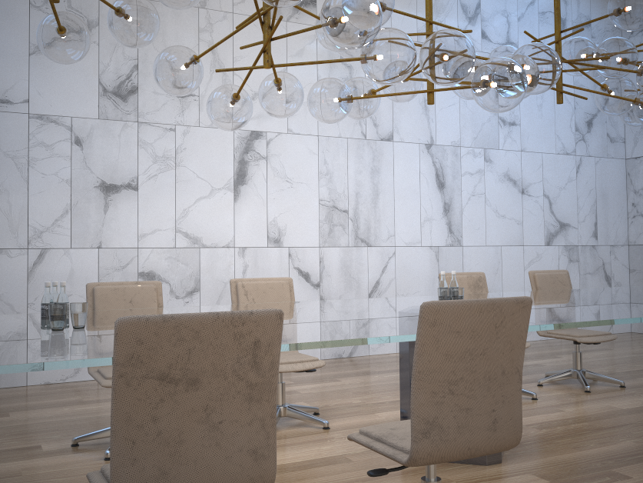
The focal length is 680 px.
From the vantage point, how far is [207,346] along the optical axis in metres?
1.95

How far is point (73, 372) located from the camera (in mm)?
6415

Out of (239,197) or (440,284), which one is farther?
(239,197)

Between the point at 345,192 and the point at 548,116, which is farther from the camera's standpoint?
the point at 548,116

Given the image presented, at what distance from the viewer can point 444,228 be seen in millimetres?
8394

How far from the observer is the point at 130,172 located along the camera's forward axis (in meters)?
6.69

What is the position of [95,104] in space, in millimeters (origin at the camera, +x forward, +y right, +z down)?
(6558, -2186, -1328)

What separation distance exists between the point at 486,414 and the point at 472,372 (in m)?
0.17

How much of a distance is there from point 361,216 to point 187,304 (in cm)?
225

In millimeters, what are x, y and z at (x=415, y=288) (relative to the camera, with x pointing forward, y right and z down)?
(8184, 1132, 556)

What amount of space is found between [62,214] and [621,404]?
508 centimetres

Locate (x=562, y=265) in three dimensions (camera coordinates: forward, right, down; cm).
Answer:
(927, 327, 33)

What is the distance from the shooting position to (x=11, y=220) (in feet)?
20.3

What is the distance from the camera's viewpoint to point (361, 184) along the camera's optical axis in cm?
788

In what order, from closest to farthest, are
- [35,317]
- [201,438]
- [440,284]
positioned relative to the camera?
[201,438]
[35,317]
[440,284]

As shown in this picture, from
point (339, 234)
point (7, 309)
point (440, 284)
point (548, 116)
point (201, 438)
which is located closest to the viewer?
point (201, 438)

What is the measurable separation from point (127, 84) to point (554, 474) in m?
5.22

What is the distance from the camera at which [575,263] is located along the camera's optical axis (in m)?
9.38

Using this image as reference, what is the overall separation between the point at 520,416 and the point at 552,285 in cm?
395

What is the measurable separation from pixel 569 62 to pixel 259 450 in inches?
140

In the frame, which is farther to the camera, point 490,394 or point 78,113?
point 78,113

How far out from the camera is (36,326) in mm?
3218

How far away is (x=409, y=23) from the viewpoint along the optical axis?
325 inches
